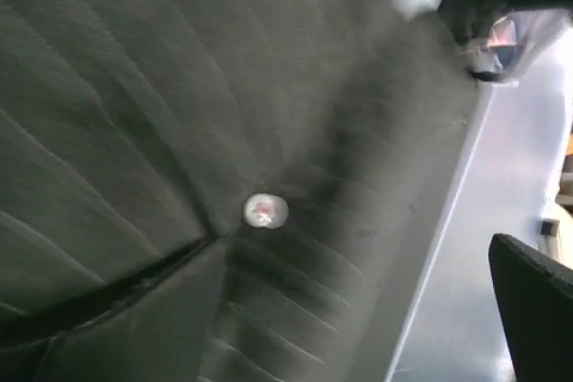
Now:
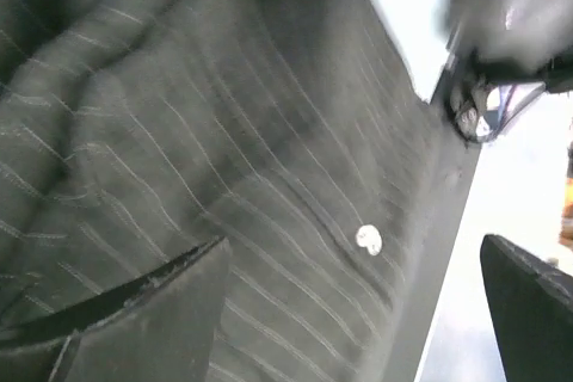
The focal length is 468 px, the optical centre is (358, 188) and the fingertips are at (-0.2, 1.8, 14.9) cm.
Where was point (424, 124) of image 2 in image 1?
[419, 52]
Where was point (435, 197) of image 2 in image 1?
[427, 151]
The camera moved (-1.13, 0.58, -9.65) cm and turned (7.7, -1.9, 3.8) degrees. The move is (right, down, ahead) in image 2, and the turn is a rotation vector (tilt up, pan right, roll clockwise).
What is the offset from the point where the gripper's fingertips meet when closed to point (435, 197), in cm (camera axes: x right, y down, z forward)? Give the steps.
In image 1: (427, 151)
Lens distortion: small
Without the rotation = (427, 151) rotated by (-7.7, 1.9, -3.8) degrees = (442, 209)
Disparity in y = 209 − 197 = 12 px
Pixels from centre = 209 − 188 = 21 px
Depth = (focal length × move down − pixels from centre × move ahead) ÷ disparity = (468 × 0.58 − 21 × (-9.65)) ÷ 12 = (271.44 − (-202.65)) ÷ 12 = 474.09 ÷ 12 = 39.5 cm
Right of the camera = (x − centre x) × depth ÷ focal length = (435 − 358) × 39.5 ÷ 468 = 6.5 cm
Down from the camera = (y − centre y) × depth ÷ focal length = (197 − 188) × 39.5 ÷ 468 = 0.8 cm
Offset = (right, down, depth) − fingertips = (6.5, 0.8, 39.5) − (-0.2, 1.8, 14.9) = (6.7, -1.0, 24.6) cm
Between the fingers? no
